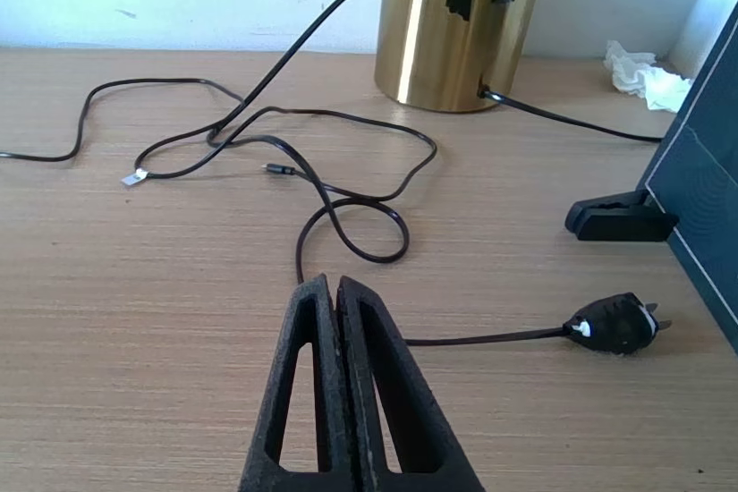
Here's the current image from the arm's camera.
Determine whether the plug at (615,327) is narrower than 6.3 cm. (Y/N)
Y
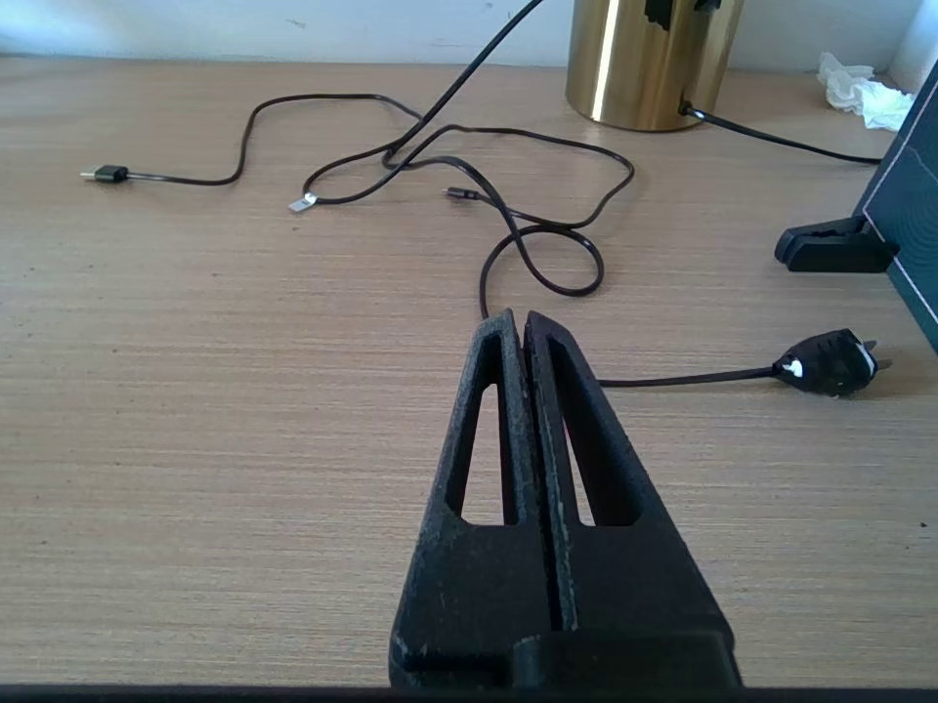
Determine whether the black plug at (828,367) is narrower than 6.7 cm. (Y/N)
Y
